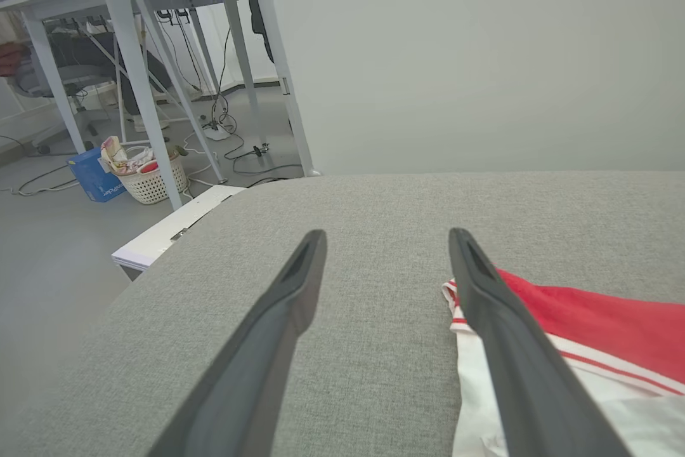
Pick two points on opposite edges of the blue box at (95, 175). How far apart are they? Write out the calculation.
Physical size: about 21.5 cm
Edge pixels: (81, 153), (110, 198)
Size in the image = sqrt((110 - 81)^2 + (198 - 153)^2) = 54 px
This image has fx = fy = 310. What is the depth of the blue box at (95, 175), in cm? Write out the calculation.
Depth = focal length * physical size / size in the image = 310 * 21.5 / 54 = 123.4 cm
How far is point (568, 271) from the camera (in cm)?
24.2
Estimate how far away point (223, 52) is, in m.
2.435
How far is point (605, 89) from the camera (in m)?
0.508
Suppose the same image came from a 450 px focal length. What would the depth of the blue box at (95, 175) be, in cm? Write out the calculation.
Depth = focal length * physical size / size in the image = 450 * 21.5 / 54 = 179.2 cm
